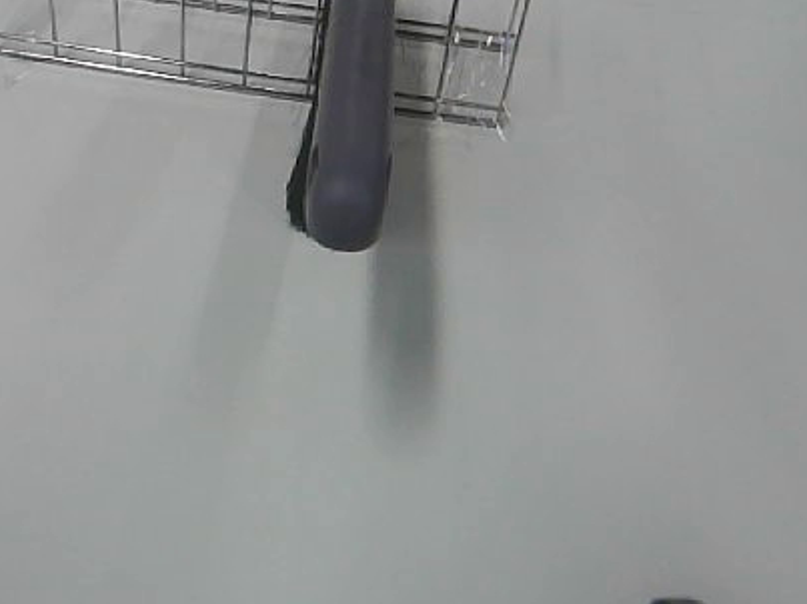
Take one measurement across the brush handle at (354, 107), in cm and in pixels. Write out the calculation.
True span ≈ 2.6 cm
Edges: (317, 103), (390, 111)
Span in pixels = √((390 - 317)² + (111 - 103)²) = 73 px
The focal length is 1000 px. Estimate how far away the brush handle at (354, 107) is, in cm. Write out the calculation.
Distance = focal length · true span / span in pixels = 1000 · 2.6 / 73 = 35.6 cm
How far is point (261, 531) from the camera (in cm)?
39.1
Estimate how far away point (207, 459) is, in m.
0.410
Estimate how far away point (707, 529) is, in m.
0.407
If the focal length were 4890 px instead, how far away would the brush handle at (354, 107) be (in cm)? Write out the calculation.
Distance = focal length · true span / span in pixels = 4890 · 2.6 / 73 = 174.2 cm
